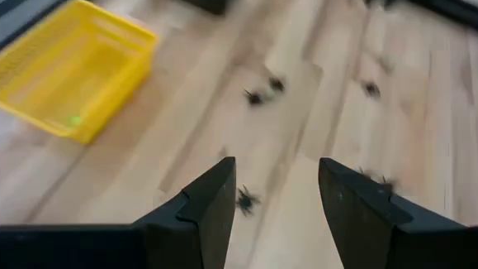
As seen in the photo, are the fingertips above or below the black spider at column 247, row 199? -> above
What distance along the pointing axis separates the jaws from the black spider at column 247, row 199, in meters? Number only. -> 0.157
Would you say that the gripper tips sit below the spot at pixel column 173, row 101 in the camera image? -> yes
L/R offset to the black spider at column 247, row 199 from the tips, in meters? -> left 0.019
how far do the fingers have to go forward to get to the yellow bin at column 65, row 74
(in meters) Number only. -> 0.228
